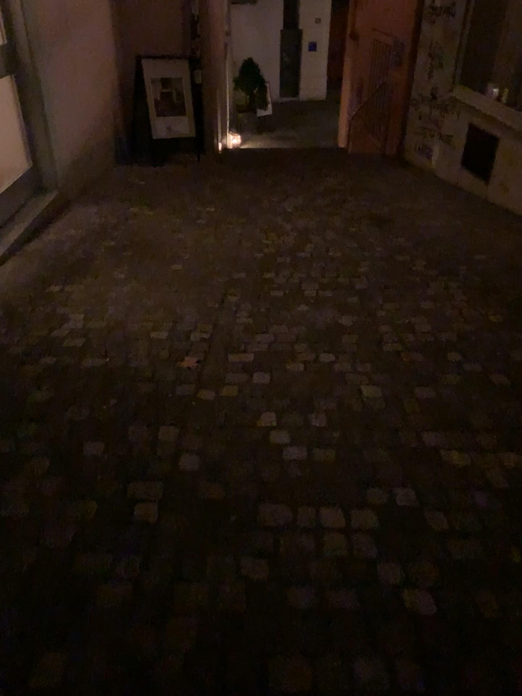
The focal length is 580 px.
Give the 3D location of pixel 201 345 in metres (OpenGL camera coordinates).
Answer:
(-0.28, -0.02, -2.79)

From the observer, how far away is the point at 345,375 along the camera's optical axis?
8.25ft

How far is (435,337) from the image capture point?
9.35 ft

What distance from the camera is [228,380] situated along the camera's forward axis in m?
2.49

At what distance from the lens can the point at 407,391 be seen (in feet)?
7.86

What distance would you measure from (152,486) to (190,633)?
0.53 metres

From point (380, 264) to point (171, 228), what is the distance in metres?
1.69

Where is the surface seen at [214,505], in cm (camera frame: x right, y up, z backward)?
(-14, -52, -182)

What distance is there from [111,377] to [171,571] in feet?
3.61

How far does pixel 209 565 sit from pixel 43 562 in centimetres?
45

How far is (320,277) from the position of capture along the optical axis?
11.9 feet

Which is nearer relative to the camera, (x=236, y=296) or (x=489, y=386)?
(x=489, y=386)

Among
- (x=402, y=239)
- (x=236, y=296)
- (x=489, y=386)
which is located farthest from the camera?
(x=402, y=239)

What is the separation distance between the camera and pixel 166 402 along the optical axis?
7.64 feet

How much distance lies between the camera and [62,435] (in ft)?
6.76

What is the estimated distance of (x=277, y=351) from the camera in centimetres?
273

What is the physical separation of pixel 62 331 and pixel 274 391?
1.19 metres

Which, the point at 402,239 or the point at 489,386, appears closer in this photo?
the point at 489,386

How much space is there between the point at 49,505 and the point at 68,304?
1672 millimetres

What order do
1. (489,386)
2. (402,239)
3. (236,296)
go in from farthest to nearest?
(402,239), (236,296), (489,386)

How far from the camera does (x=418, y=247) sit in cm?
411

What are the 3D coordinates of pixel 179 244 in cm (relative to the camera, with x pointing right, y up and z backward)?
(-58, 70, -418)
